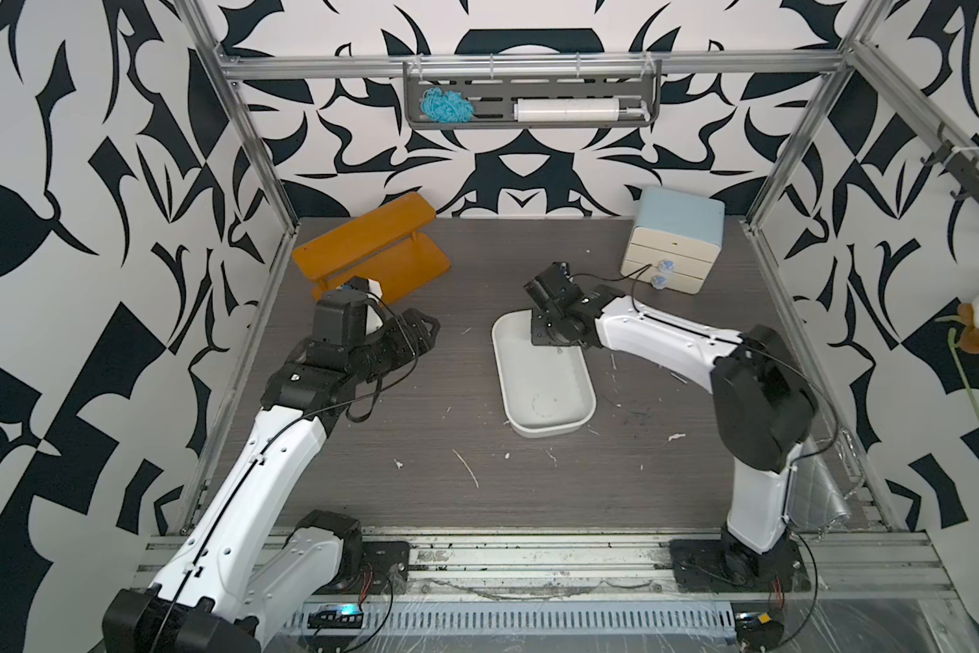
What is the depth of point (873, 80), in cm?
84.3
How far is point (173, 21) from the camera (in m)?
0.851
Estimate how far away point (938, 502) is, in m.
0.758
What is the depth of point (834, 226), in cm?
99.0
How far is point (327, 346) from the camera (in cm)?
57.8
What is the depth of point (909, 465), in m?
0.810
